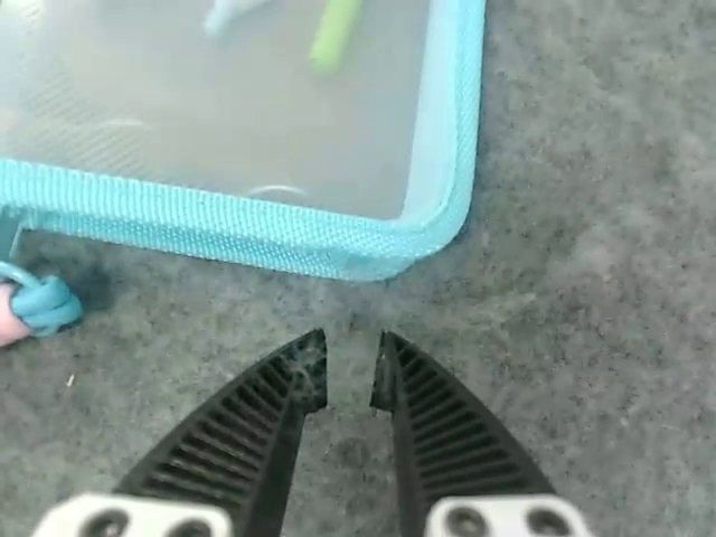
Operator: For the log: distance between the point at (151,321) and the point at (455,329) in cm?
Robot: 8.6 centimetres
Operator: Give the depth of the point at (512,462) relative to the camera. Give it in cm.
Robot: 8.7 centimetres
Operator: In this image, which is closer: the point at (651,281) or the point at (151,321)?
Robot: the point at (151,321)
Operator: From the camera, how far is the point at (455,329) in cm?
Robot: 15.0 centimetres
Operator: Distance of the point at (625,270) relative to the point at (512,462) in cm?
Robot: 10.1 centimetres
